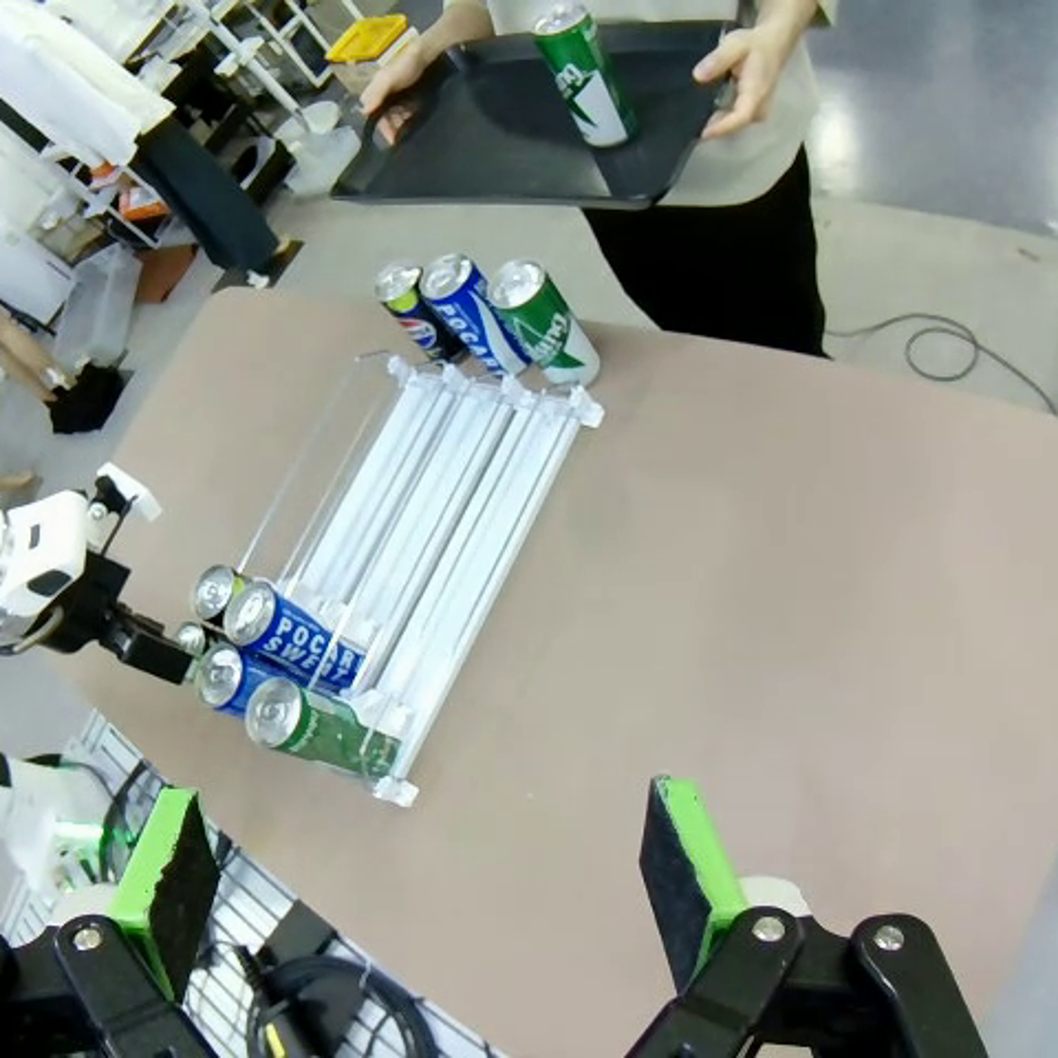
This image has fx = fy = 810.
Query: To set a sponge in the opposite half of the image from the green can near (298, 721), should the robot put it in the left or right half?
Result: right
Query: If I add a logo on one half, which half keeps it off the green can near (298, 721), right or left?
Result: right
